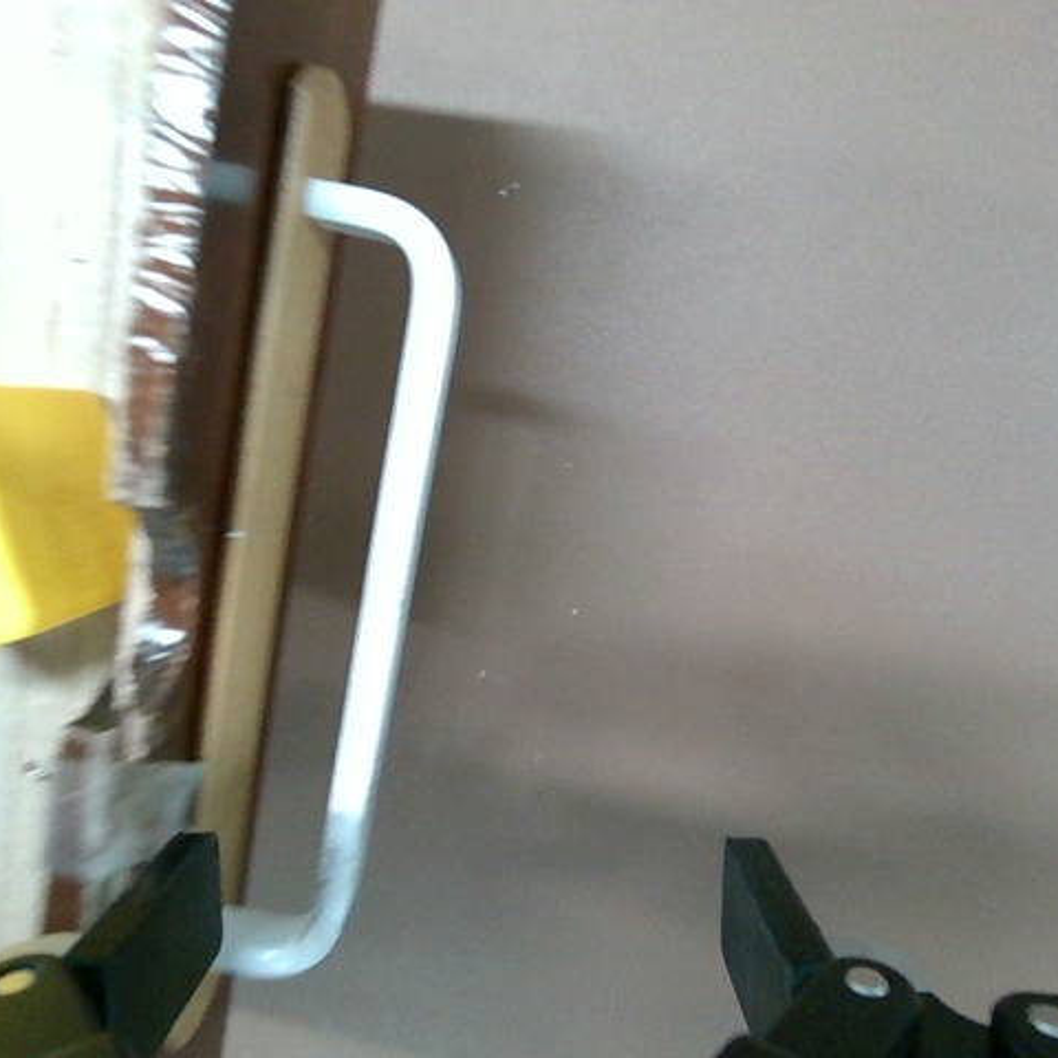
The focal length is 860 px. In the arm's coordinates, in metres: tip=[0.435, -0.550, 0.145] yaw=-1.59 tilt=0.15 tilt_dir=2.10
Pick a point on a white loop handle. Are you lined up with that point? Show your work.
White loop handle: pixel (386, 594)
Going straight down, the gripper lands at: (554, 636)
Offset right in the image ≈ -0.019 m
Offset up in the image ≈ 0.049 m
Image right, in the arm's axes = (cos(yaw), sin(yaw)) = (cos(-1.59), sin(-1.59)) = (-0.019, -1.000)
Image up, in the arm's axes = (-sin(yaw), cos(yaw)) = (1.000, -0.019)
Move = offset right × image right + offset up × image up = -0.019 × (-0.019, -1.000) + 0.049 × (1.000, -0.019) = (0.049, 0.018) m
New position = tip + move = (0.435, -0.550) + (0.049, 0.018) = (0.484, -0.532) m
Distance to move = √(0.049² + 0.018²) = 0.052 m
Lined up (within 0.02 m)? 0.052 ≥ 0.02, so no
